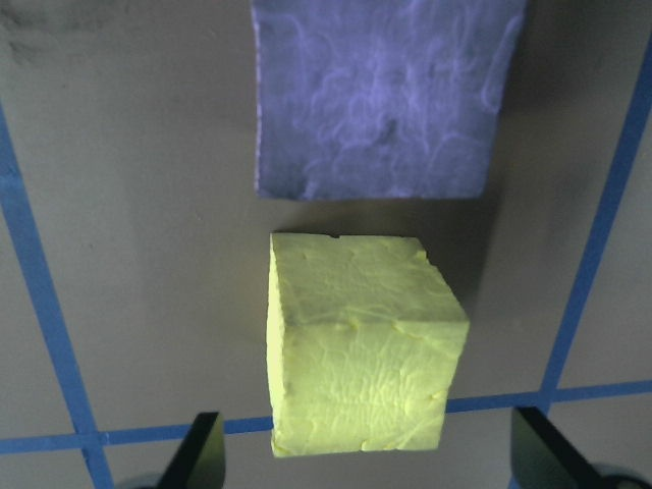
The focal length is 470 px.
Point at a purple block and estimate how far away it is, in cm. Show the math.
Pixel: (381, 91)
Opposite edges: (259, 99), (500, 99)
Size in pixels = 500 - 259 = 241 px
Physical size ≈ 5.9 cm
Distance = focal length * physical size / size in pixels = 470 * 5.9 / 241 = 11.5 cm
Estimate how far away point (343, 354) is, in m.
0.15
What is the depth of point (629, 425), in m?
0.29
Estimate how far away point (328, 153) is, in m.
0.12
